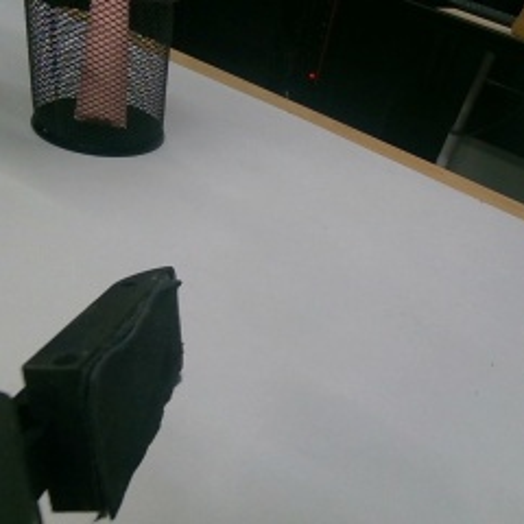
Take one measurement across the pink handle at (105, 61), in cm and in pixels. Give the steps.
True size ≈ 2.3 cm
Endpoints: (83, 60), (126, 63)
Apparent size = sqrt((126 - 83)^2 + (63 - 60)^2) = 43 px
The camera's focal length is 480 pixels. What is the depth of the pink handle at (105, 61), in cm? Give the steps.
Depth = focal length * true size / apparent size = 480 * 2.3 / 43 = 25.7 cm
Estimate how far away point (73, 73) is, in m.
0.272
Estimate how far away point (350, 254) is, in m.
0.287
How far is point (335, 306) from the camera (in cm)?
24.3
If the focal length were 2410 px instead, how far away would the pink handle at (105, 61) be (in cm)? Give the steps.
Depth = focal length * true size / apparent size = 2410 * 2.3 / 43 = 128.9 cm
